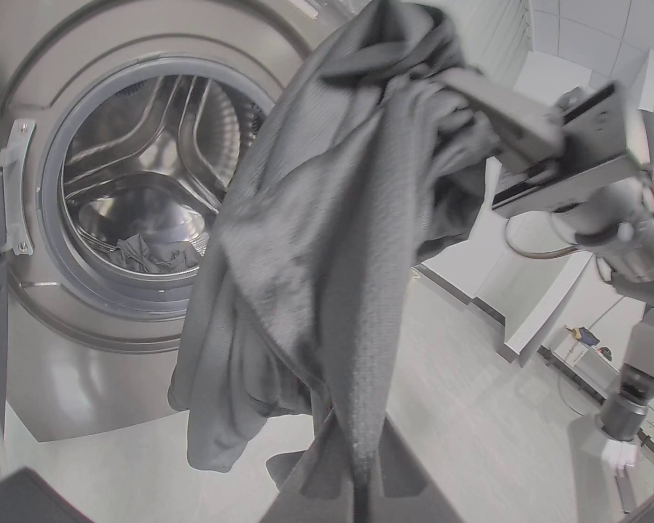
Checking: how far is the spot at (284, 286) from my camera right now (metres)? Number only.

0.095

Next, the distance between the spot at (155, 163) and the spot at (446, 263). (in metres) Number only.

2.458

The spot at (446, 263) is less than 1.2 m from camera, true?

no

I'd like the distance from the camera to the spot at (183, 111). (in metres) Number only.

0.423

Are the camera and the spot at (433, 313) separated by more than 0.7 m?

yes

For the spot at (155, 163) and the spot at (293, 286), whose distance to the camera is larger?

spot at (155, 163)

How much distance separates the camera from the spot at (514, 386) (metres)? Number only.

1.131

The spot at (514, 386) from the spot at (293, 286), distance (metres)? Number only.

1.746

